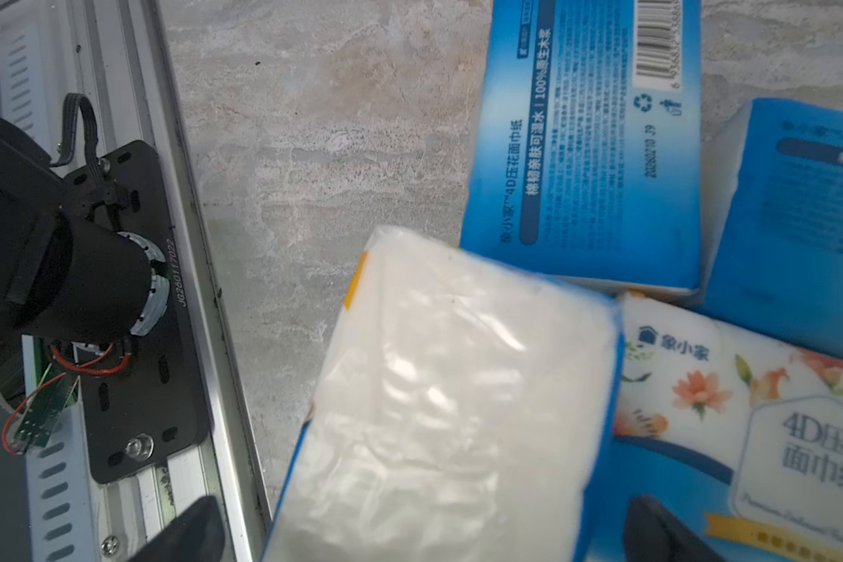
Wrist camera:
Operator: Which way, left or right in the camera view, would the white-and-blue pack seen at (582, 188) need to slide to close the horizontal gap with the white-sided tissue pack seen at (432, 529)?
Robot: Left
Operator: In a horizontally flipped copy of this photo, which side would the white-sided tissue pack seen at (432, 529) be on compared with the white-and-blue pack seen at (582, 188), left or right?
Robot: Right
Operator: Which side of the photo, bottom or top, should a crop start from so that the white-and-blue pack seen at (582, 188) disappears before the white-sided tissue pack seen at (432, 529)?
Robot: Top
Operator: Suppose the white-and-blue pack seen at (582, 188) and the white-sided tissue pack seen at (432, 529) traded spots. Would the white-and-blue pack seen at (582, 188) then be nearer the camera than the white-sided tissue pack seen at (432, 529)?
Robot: Yes
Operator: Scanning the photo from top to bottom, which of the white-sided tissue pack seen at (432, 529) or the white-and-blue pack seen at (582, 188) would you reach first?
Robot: The white-and-blue pack
